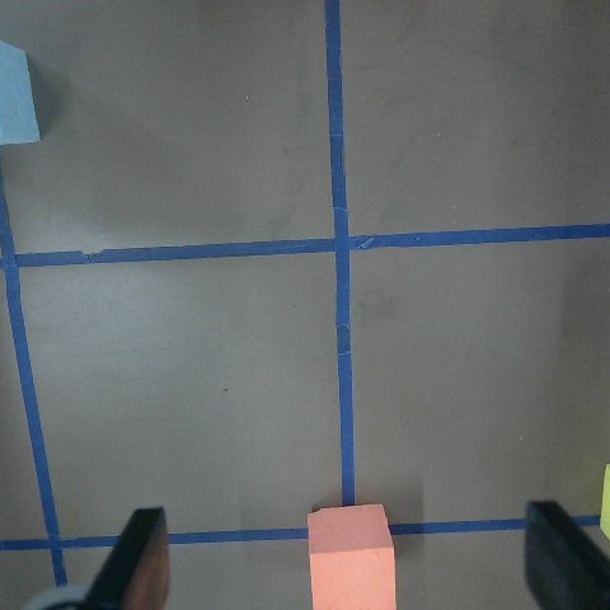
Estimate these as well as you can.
| end effector approach distance the orange cube at (348, 539) (cm) | 26.6 |
| wrist-cam gripper alignment to the orange cube at (348, 539) (cm) | 2.5 right, 14.7 down |
